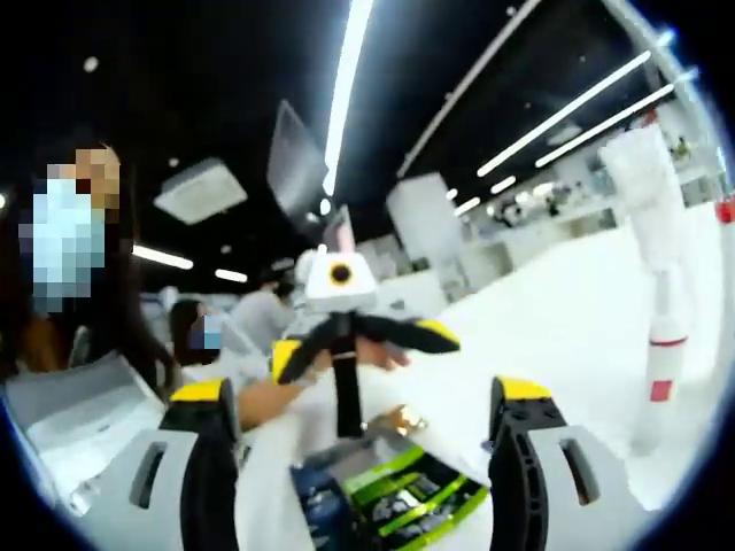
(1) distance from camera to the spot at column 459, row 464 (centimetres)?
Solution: 11.9
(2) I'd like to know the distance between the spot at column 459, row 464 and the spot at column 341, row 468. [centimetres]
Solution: 9.3
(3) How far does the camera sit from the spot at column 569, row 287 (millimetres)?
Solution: 307
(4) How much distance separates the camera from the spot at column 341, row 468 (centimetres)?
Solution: 15.1
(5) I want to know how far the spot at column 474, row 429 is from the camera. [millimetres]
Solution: 147
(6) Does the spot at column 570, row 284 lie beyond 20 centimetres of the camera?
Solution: Yes.
